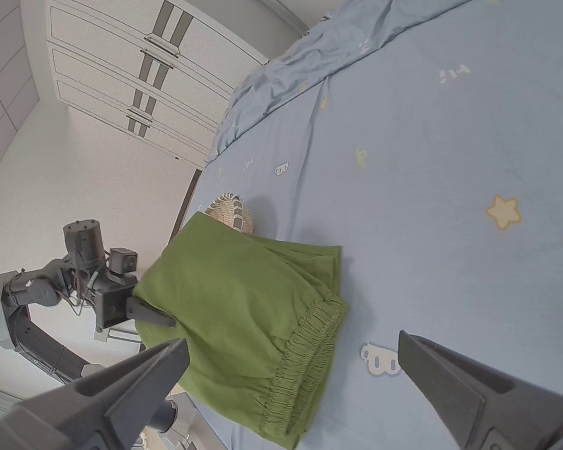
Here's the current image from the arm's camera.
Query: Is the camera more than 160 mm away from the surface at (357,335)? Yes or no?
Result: Yes
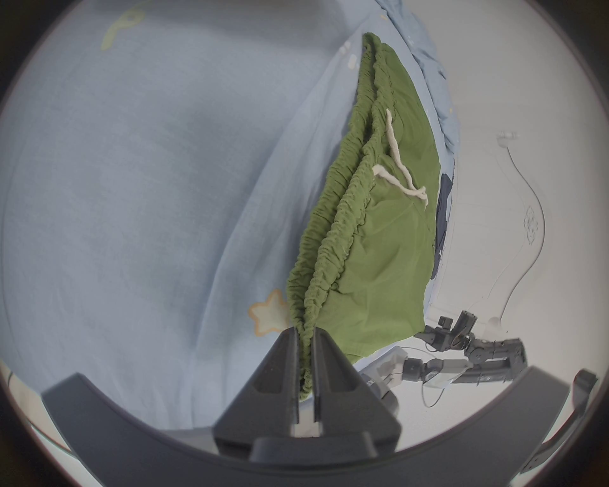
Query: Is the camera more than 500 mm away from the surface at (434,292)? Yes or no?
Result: Yes
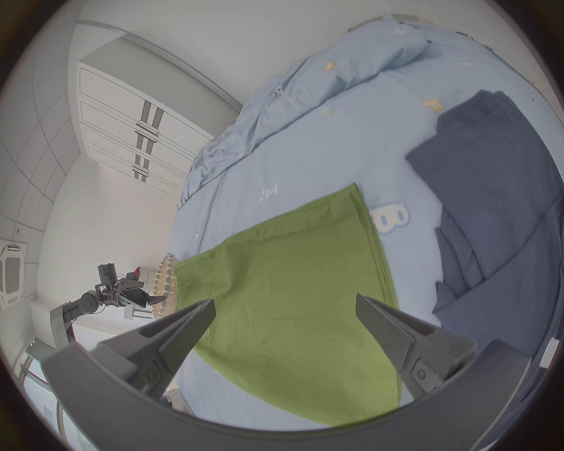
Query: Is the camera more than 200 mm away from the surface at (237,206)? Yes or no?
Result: Yes
